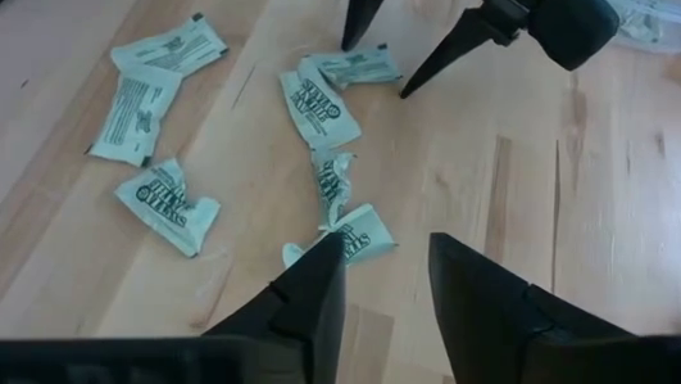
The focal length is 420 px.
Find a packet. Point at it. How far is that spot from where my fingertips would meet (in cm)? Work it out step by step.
Where the fingertips would meet: at (396, 254), depth ~ 10.9 cm
Packet: at (151, 193), depth ~ 20.8 cm
Ahead = object depth - fingertip depth = 20.8 - 10.9 = 9.9 cm
Right of the fingertips ~ -11.3 cm
Down from the fingertips ~ -1.4 cm
Distance = sqrt(ahead**2 + right**2 + down**2) = sqrt(9.9**2 + (-11.3)**2 + (-1.4)**2) = 15.1 cm
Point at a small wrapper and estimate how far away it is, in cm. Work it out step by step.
Pixel: (326, 123)
Opposite edges: (294, 121), (336, 93)
Apparent size = sqrt((336 - 294)**2 + (121 - 93)**2) = 50 px
Actual size ~ 3.1 cm
Depth = focal length * actual size / apparent size = 420 * 3.1 / 50 = 26.0 cm
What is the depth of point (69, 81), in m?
0.234
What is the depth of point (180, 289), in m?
0.200
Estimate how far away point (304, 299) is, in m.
0.069
